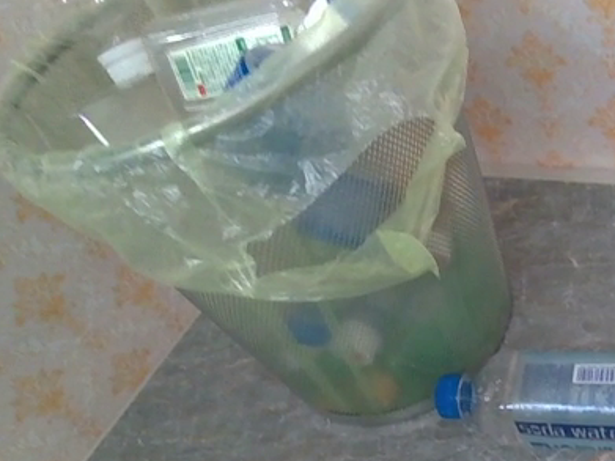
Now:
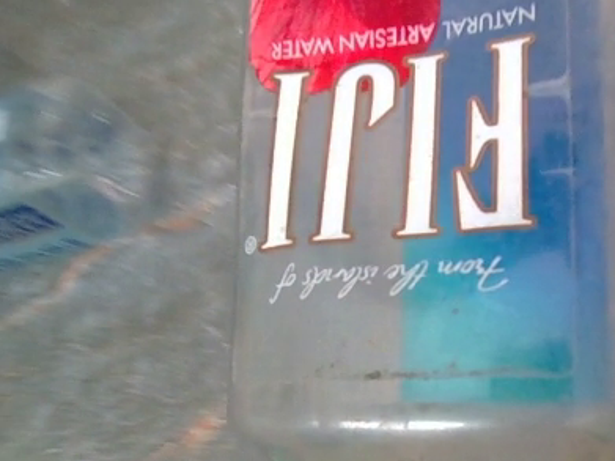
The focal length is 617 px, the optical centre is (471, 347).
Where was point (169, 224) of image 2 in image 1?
out of view
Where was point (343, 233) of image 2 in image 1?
out of view
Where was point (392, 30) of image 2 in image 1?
out of view
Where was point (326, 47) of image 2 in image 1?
out of view
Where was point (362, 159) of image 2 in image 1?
out of view
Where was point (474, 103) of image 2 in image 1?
out of view
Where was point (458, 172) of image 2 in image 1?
out of view
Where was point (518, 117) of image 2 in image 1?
out of view
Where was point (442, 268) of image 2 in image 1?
out of view
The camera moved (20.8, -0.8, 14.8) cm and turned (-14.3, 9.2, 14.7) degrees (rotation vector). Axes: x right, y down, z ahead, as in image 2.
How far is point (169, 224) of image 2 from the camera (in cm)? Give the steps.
In image 1: out of view, so can't triangulate
Depth by eye ≈ 27.7 cm
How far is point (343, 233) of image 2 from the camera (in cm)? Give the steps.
In image 1: out of view, so can't triangulate
Depth by eye ≈ 6.9 cm
